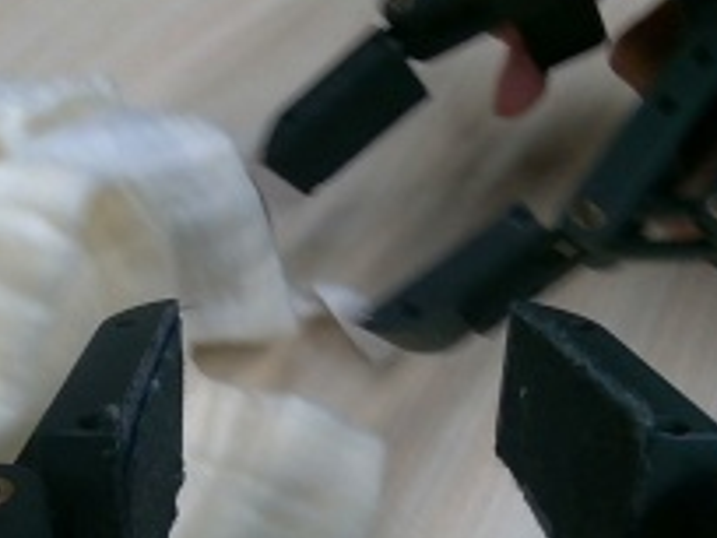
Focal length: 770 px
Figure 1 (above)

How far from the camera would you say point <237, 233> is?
approx. 7.4 inches
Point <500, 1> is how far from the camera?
approx. 7.3 inches
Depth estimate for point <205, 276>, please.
approx. 7.2 inches
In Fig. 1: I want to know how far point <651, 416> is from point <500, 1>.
approx. 5.3 inches
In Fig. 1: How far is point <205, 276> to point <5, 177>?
approx. 2.1 inches
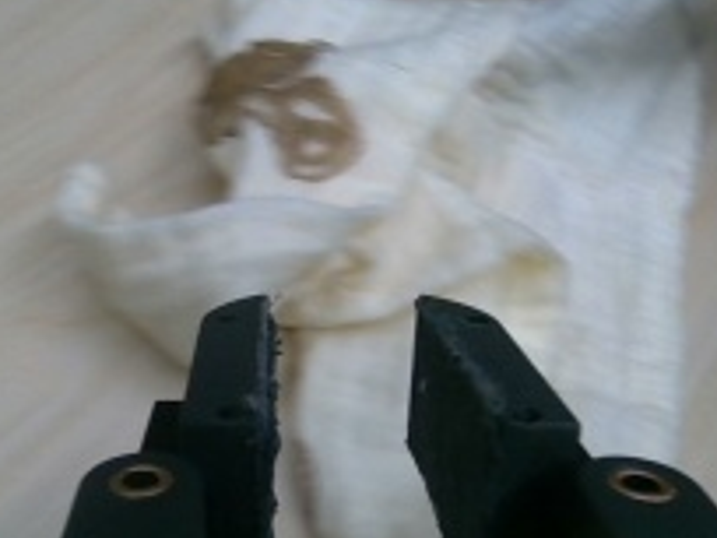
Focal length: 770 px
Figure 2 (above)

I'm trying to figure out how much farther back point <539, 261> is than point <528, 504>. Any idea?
approx. 5.5 inches
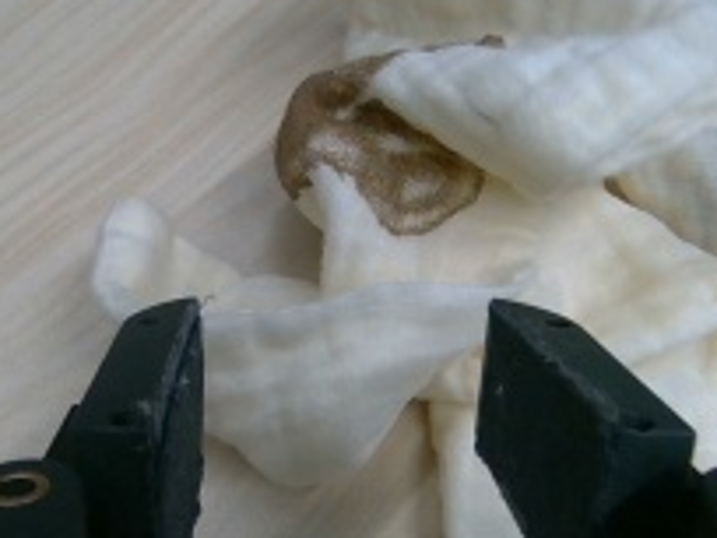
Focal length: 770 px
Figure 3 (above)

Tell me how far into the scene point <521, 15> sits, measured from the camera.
approx. 6.5 inches
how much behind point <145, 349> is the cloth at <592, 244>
approx. 2.5 inches
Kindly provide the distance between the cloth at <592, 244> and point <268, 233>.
approx. 2.7 inches
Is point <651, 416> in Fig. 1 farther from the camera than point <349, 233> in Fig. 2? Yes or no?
no
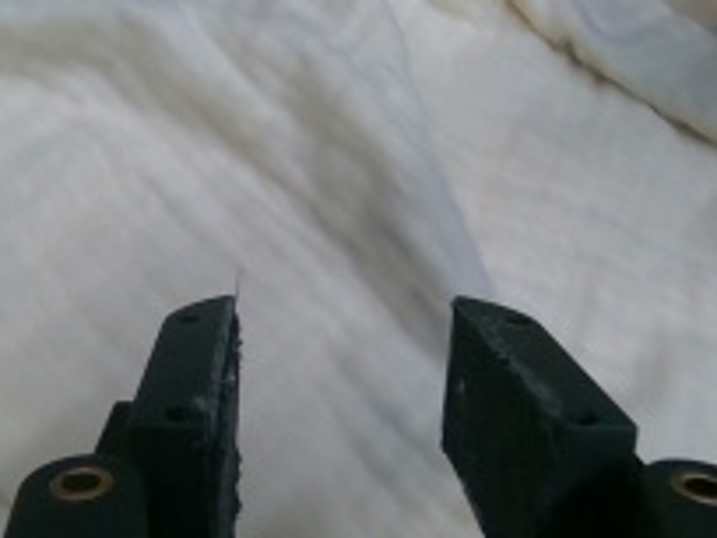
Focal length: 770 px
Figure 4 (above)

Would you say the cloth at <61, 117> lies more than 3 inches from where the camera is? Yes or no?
yes
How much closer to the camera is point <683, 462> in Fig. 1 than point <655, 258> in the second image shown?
6.7 inches
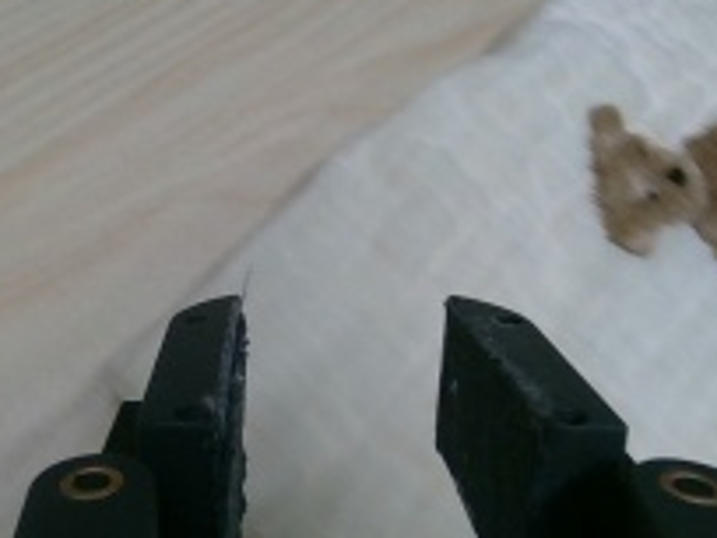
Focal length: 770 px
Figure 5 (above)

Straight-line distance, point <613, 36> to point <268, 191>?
approx. 4.4 inches
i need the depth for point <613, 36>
approx. 8.9 inches
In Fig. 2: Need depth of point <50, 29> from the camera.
approx. 10.2 inches
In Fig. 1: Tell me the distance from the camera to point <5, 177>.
approx. 6.8 inches
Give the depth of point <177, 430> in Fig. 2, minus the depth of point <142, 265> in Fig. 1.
-3.9 inches
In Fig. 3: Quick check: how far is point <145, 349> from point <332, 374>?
approx. 1.5 inches
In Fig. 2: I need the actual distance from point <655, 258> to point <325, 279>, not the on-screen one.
approx. 4.4 inches
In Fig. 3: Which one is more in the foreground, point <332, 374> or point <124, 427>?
point <124, 427>
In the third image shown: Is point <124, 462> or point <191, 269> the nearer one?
point <124, 462>
